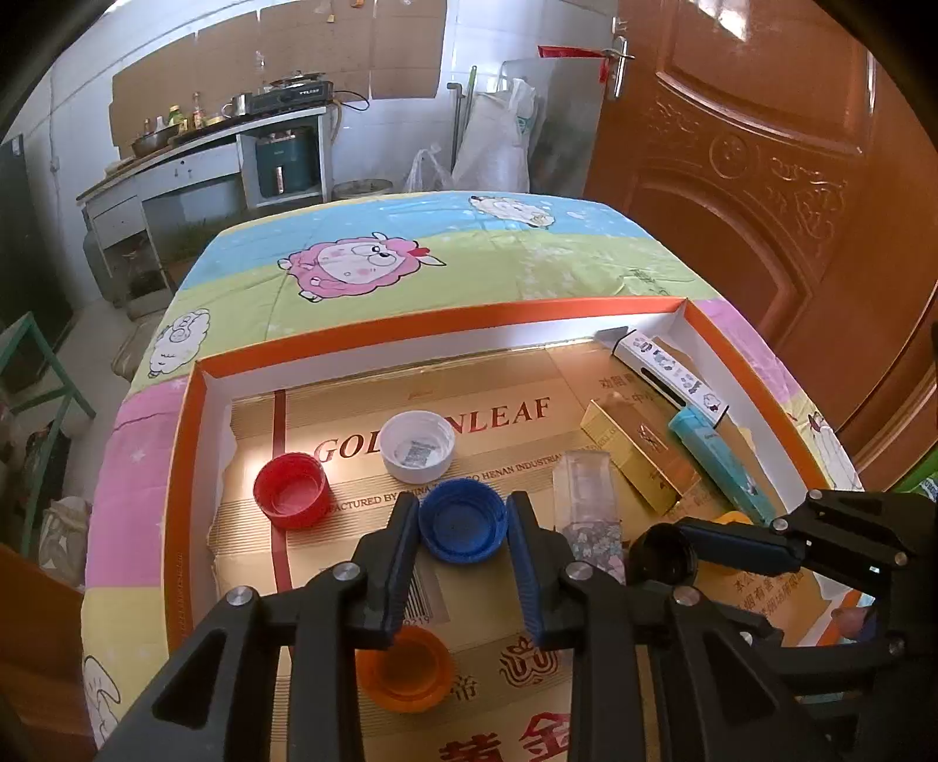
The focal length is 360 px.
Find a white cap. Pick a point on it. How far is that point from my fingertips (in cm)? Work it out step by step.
Where the fingertips would meet: at (465, 503), depth ≈ 13.1 cm
White cap: at (418, 446), depth ≈ 14.0 cm
Ahead = object depth - fingertip depth = 14.0 - 13.1 = 0.9 cm
Right of the fingertips ≈ -1.8 cm
Down from the fingertips ≈ -2.0 cm
Distance = √(ahead² + right² + down²) = √(0.9² + (-1.8)² + (-2.0)²) = 2.8 cm
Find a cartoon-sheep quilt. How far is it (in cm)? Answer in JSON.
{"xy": [364, 264], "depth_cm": 25.8}
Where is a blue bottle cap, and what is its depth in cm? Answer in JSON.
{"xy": [464, 519], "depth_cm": 12.2}
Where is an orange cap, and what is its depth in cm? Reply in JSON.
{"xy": [405, 669], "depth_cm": 9.1}
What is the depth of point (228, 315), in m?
0.21
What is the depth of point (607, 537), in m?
0.11
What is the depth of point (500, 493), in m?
0.14
